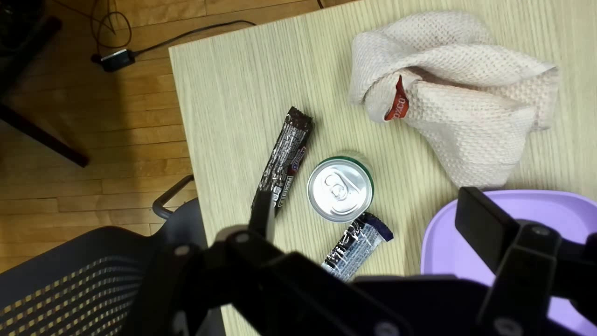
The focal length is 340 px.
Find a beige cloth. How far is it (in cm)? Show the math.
Pixel: (482, 89)
Opposite edges: (380, 28), (524, 140)
Apparent size = √((524 - 380)² + (140 - 28)²) = 182 px
Real size ≈ 16.7 cm
Distance = focal length · real size / apparent size = 340 · 16.7 / 182 = 31.2 cm
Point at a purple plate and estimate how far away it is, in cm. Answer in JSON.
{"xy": [560, 209], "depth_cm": 34.7}
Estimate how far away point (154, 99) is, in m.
1.221
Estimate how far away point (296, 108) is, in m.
0.386
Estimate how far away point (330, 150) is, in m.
0.385
